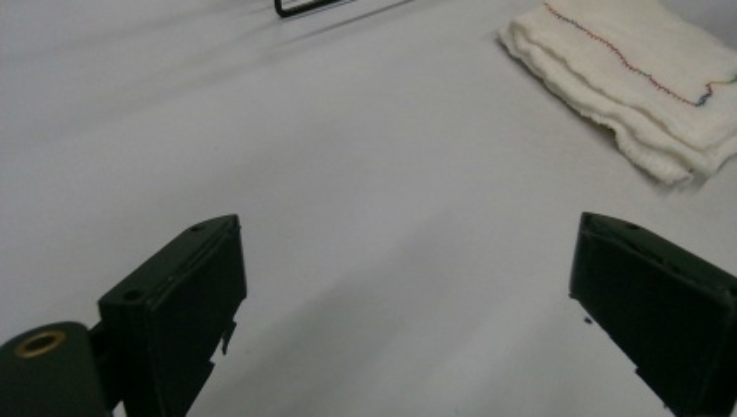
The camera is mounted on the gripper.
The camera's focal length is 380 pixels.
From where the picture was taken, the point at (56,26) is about 8.4 inches away.
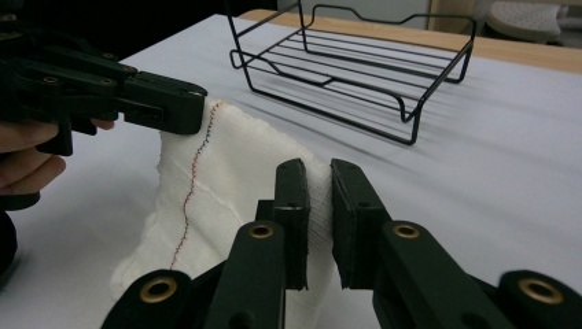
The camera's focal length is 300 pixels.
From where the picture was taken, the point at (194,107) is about 6.3 inches away.
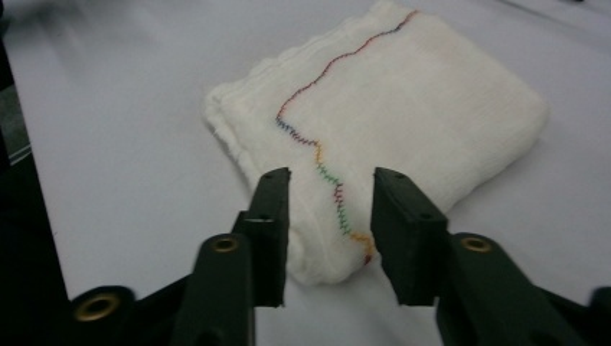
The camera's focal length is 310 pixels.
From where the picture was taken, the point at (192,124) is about 7.7 inches away.
